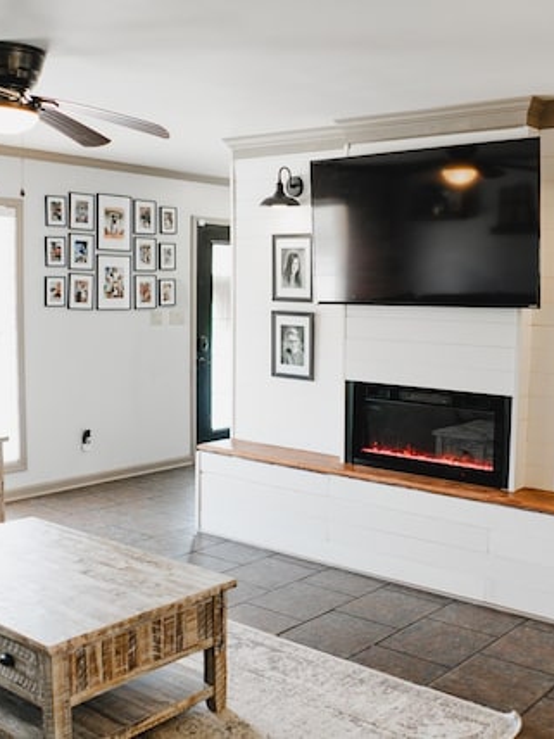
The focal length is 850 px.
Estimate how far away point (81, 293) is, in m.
6.182
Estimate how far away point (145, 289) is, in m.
6.613
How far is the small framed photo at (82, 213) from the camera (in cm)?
612.9
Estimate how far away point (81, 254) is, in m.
6.160
